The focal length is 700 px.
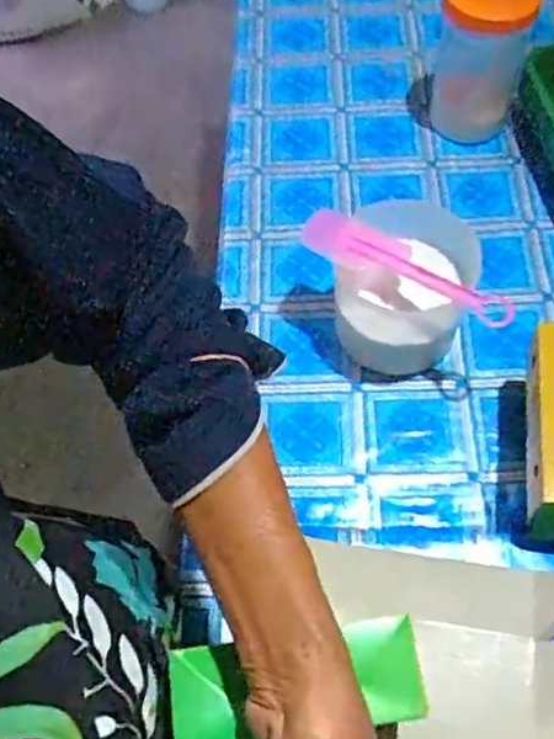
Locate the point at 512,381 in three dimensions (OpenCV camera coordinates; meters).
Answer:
(0.222, 0.011, 0.650)

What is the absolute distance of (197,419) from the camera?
34.4 cm

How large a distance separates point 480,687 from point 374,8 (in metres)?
0.867

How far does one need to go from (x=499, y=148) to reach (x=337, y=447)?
0.442 m

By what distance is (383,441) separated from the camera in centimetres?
64.3

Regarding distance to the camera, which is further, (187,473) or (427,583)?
(427,583)

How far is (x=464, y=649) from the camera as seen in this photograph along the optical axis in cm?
49.7

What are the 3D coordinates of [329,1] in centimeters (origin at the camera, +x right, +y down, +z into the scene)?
(7.4, -51.2, 99.5)

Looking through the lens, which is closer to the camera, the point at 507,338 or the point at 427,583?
the point at 427,583

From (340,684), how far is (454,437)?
0.375 meters

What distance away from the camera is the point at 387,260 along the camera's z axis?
0.602 metres

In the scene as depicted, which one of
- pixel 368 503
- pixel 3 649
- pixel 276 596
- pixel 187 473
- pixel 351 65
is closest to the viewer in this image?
pixel 3 649

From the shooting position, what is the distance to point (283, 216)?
810 millimetres

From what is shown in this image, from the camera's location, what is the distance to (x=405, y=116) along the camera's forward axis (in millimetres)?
839

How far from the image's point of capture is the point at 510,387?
0.647 m

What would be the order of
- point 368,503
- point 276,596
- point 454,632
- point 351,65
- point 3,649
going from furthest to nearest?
point 351,65 > point 368,503 > point 454,632 > point 276,596 > point 3,649

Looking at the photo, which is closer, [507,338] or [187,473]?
[187,473]

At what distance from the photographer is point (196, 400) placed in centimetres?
34.2

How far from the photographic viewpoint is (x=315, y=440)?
64.3cm

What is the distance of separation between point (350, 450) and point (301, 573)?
33.3 cm

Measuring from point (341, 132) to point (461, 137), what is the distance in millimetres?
148

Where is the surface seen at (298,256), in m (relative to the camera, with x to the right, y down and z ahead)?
(0.023, -0.120, 0.750)
